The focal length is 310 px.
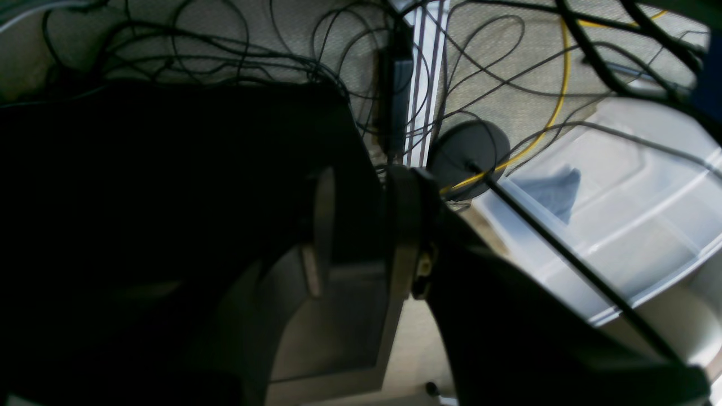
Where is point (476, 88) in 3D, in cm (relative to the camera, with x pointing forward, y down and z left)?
(67.6, -26.0, -24.2)

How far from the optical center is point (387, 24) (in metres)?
0.550

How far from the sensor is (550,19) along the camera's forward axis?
0.622 m

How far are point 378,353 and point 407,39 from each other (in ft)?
1.706

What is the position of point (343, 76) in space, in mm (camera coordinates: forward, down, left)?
(590, -250, 46)

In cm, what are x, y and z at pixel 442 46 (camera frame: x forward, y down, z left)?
(57.5, -30.1, -14.2)

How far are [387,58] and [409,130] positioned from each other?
15.0 centimetres

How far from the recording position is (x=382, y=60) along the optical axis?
574 mm

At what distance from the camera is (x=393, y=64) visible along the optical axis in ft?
1.835

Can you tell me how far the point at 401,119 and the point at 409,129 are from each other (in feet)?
0.124

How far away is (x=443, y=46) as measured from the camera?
1.887 feet

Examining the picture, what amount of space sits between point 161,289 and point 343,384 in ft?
0.759

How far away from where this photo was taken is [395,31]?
550 mm

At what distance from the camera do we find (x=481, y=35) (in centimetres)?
61.5

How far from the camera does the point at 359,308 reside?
0.924ft

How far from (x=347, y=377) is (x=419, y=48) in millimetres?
548

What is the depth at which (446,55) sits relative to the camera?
0.626 metres
